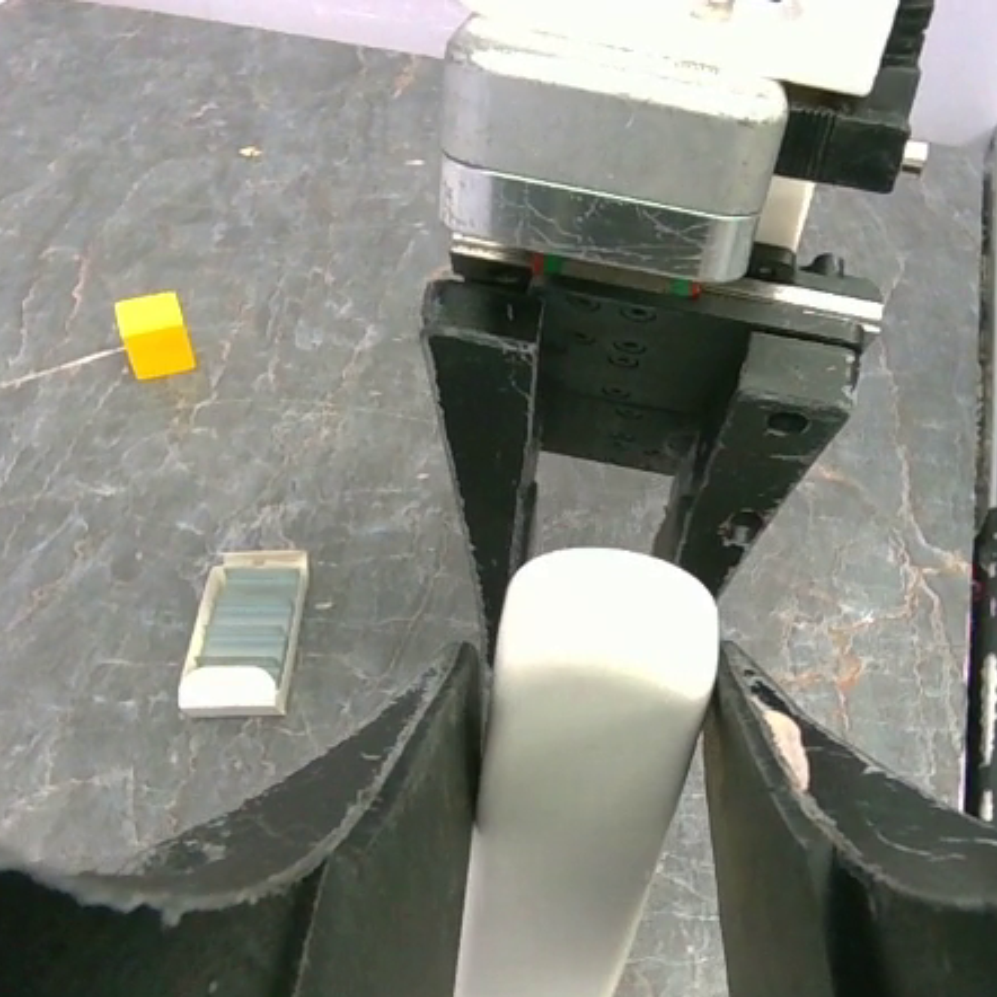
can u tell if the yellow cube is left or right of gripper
My answer: left.
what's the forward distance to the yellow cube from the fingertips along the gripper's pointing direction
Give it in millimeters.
That'd be 251 millimetres.
